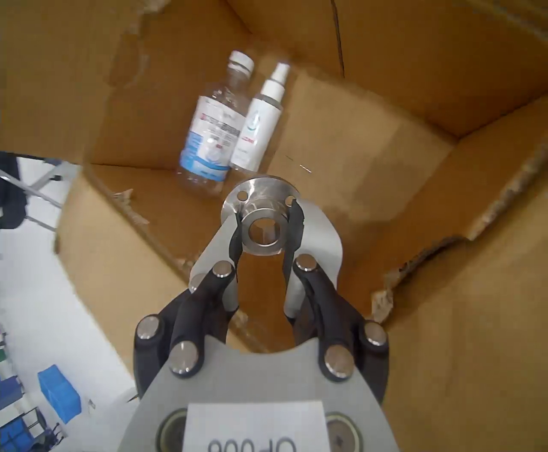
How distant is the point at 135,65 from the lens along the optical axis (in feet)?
0.628

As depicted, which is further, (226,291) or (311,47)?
(311,47)

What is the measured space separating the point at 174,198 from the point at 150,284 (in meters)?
0.114

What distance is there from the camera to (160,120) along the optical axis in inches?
9.67

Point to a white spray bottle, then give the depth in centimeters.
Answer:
(259,124), 24.7 centimeters

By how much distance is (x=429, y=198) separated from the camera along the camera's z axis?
0.172 m

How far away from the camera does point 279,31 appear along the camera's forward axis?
21.1cm

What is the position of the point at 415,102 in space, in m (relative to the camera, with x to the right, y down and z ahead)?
(0.149, -0.116, 0.187)

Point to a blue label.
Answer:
(211, 141)

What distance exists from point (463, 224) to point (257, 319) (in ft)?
0.512

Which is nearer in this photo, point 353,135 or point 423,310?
point 423,310

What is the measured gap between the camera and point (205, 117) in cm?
24.6

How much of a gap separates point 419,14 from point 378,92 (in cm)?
12.2

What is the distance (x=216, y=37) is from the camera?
0.232 meters

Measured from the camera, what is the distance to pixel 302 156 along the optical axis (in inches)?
10.46

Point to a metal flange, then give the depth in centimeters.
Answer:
(261, 217), 12.1 centimeters

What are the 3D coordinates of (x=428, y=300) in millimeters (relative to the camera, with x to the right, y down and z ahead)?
(83, 41, 98)

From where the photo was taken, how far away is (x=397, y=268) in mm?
134

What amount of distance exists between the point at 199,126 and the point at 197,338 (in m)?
0.249

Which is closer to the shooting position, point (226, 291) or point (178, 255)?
point (226, 291)
